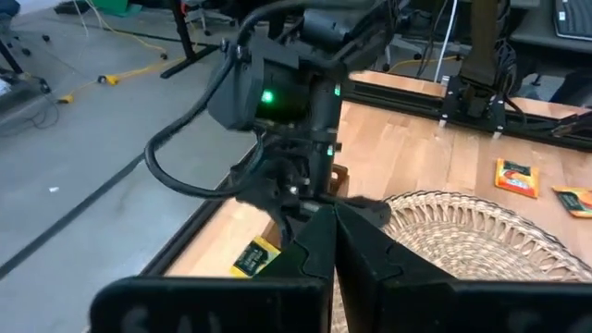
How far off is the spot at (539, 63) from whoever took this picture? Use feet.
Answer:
About 2.7 feet.
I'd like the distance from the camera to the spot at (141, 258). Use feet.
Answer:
About 4.4 feet.
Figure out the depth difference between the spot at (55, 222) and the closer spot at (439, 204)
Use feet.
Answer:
About 3.3 feet.
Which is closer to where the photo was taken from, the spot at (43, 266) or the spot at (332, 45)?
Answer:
The spot at (332, 45).
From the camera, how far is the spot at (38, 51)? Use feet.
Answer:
About 10.1 feet.
